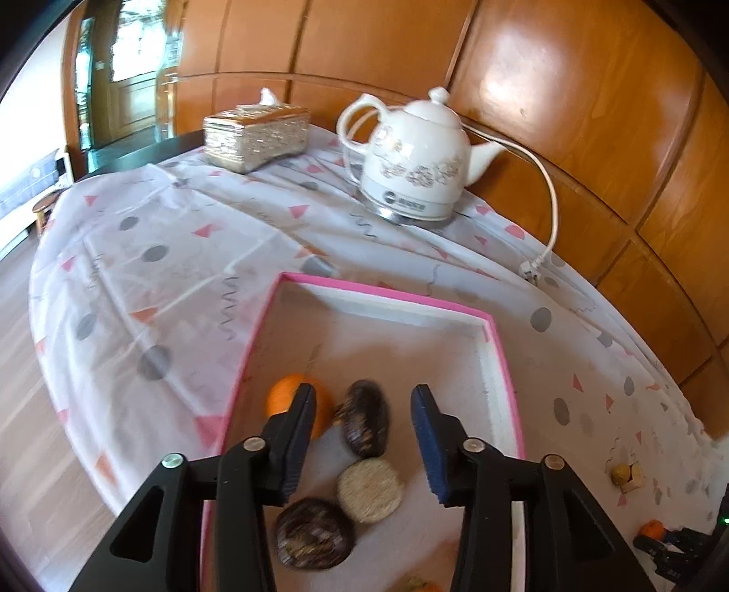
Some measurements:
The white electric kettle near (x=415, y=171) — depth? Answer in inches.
12.3 in
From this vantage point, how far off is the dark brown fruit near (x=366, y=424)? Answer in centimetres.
13.8 cm
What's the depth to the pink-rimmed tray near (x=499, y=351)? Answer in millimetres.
212 mm
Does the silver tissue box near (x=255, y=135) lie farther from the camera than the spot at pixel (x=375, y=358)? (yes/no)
yes
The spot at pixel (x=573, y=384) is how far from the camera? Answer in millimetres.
250 mm
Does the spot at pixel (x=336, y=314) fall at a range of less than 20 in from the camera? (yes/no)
yes
